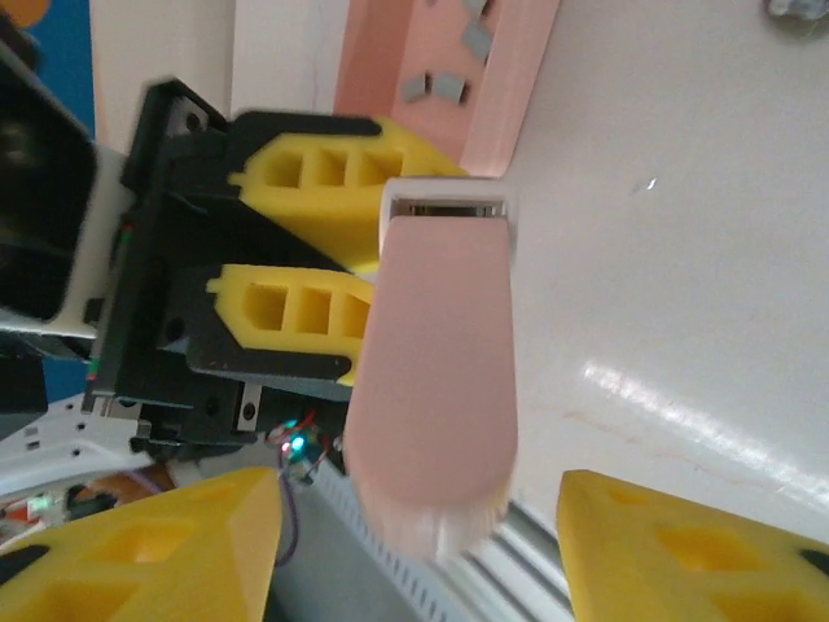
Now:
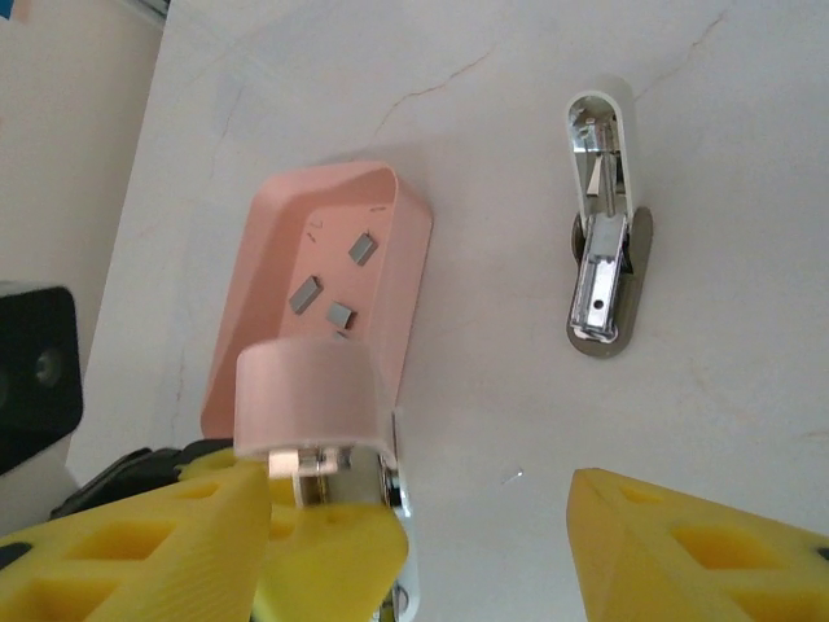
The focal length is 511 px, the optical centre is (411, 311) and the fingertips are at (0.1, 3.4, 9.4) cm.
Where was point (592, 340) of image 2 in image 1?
[791, 17]
